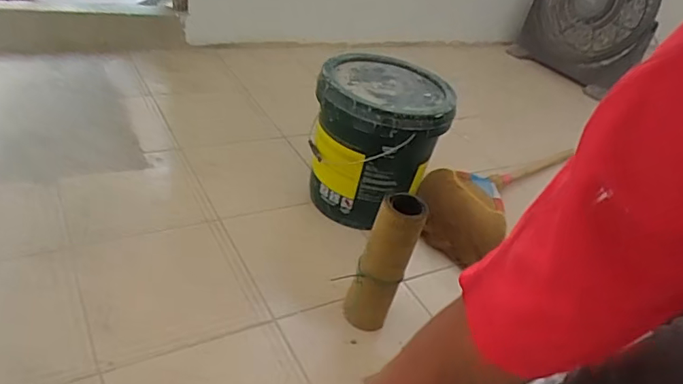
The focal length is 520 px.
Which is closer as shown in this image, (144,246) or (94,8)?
(144,246)

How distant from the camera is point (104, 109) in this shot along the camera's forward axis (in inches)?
61.45

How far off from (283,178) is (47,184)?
56.9cm

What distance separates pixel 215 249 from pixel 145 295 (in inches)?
7.35

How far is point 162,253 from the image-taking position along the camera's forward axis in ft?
3.588

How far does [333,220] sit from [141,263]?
0.455 metres

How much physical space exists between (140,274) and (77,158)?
1.460ft

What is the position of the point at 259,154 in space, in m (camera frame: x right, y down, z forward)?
(-0.240, -0.110, 1.509)

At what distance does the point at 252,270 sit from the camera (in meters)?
1.099

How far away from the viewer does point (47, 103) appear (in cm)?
151.3

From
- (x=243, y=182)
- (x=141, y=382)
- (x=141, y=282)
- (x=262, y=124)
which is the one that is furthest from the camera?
(x=262, y=124)

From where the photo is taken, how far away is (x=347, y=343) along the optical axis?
0.968 meters

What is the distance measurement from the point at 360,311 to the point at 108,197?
26.25 inches

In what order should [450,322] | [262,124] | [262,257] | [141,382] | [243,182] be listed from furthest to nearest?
1. [262,124]
2. [243,182]
3. [262,257]
4. [141,382]
5. [450,322]

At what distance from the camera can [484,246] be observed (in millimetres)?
1267

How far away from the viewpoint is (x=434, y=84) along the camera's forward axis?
4.074 ft

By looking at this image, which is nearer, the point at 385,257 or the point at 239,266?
the point at 385,257

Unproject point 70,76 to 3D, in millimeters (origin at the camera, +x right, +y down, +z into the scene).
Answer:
(-901, -383, 1715)

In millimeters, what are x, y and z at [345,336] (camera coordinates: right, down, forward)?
(7, 275, 985)

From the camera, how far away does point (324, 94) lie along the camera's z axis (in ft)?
3.716

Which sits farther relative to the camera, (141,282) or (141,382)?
(141,282)

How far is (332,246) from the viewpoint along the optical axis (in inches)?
46.96

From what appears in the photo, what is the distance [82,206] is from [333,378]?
2.251 feet
